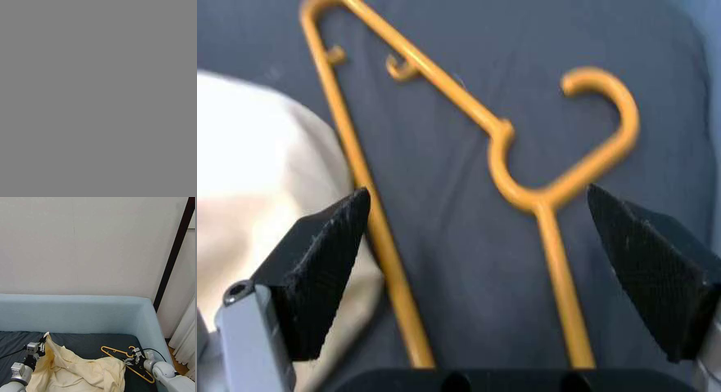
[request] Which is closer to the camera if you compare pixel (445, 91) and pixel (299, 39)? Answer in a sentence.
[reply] Depth-wise, of pixel (445, 91) and pixel (299, 39), the nearer is pixel (445, 91).
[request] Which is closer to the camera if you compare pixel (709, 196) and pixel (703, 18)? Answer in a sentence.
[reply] Depth-wise, of pixel (709, 196) and pixel (703, 18), the nearer is pixel (709, 196).
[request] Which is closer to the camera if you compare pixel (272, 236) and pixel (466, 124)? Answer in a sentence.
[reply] Depth-wise, of pixel (272, 236) and pixel (466, 124), the nearer is pixel (272, 236).
